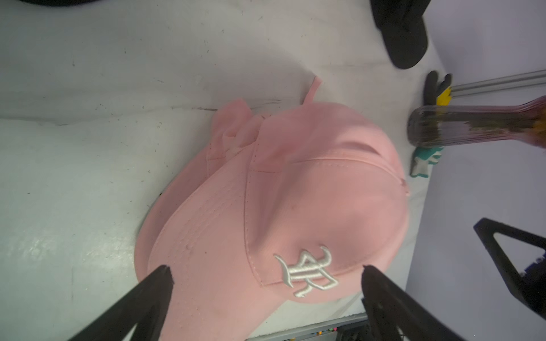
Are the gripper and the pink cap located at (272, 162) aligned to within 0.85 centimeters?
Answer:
No
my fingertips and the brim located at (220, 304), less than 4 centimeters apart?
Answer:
No
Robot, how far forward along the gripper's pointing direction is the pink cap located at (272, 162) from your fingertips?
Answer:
3.3 inches along the approach axis.
